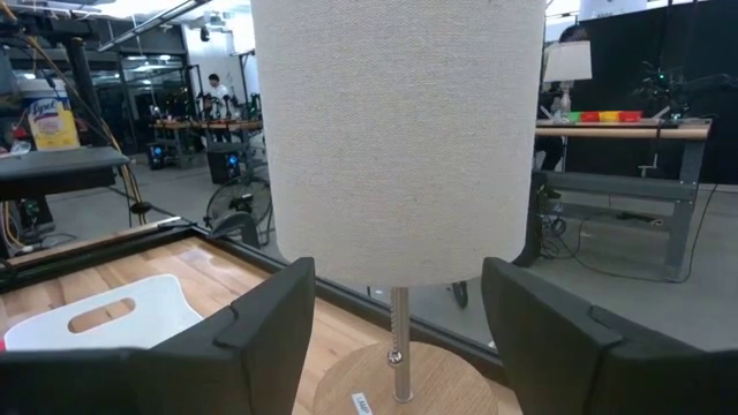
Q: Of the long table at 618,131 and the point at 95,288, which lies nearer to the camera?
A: point at 95,288
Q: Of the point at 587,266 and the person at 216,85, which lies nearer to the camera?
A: point at 587,266
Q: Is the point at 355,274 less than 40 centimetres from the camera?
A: Yes.
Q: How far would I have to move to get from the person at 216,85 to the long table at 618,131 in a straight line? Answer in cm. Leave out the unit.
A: 437.5
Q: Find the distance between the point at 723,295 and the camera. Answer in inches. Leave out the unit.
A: 67.7
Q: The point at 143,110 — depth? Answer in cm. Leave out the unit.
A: 458.0
